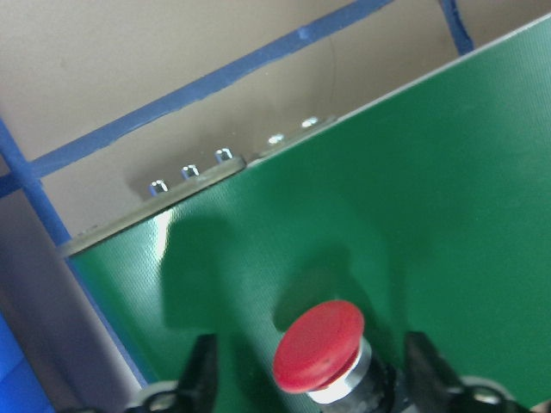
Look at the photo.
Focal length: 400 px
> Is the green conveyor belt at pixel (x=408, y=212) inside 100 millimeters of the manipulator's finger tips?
Yes.
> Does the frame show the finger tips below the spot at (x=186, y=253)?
Yes.
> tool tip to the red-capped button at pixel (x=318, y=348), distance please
The fingertips are 0.5 inches from the red-capped button at pixel (x=318, y=348).
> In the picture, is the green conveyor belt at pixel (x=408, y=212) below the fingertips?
No.
